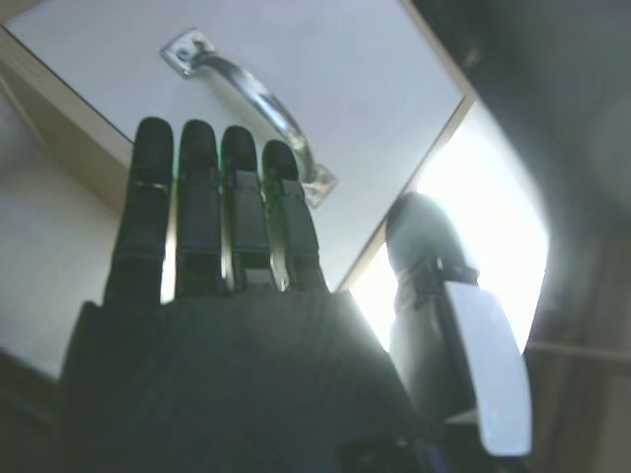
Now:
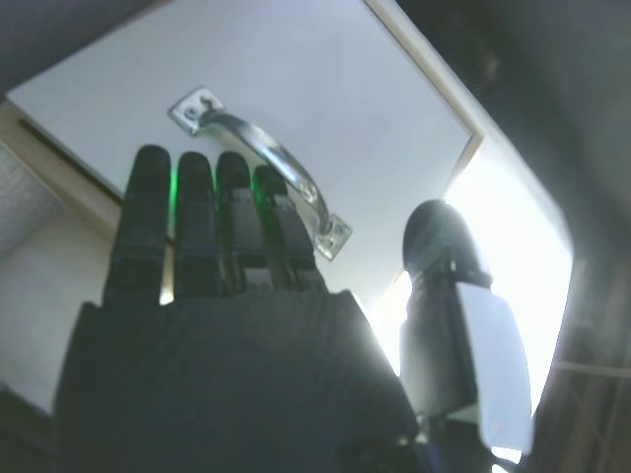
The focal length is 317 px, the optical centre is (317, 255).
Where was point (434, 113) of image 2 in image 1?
[428, 68]
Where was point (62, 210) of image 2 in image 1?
[42, 155]
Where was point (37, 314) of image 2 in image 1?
[16, 264]
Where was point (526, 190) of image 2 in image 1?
[509, 166]
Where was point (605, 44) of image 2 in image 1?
[591, 22]
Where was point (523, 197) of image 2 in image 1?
[505, 172]
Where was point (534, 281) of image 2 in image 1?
[512, 254]
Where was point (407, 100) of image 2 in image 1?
[403, 51]
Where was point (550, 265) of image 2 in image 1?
[528, 240]
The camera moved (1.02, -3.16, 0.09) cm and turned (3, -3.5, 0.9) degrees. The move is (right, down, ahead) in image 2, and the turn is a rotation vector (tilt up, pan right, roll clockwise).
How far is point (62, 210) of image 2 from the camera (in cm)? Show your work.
In image 1: (42, 155)
Lens distortion: too large to triangulate
Estimated depth ≈ 31.1 cm
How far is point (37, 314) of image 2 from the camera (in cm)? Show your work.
In image 1: (16, 264)
Lens distortion: too large to triangulate
Estimated depth ≈ 30.1 cm
